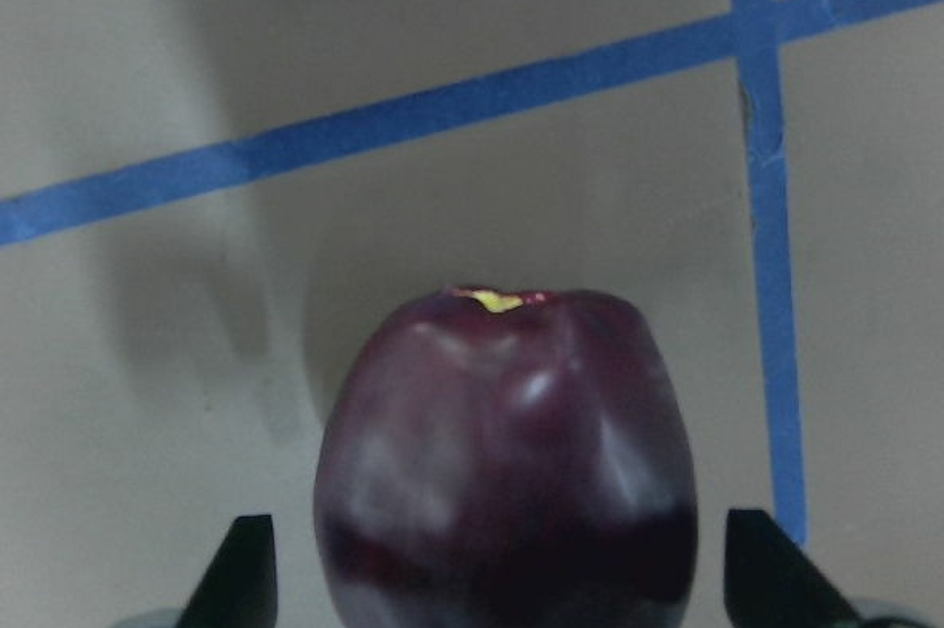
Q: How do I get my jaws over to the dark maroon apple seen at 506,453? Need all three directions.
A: right 0.1 cm / up 2.4 cm / back 1.9 cm
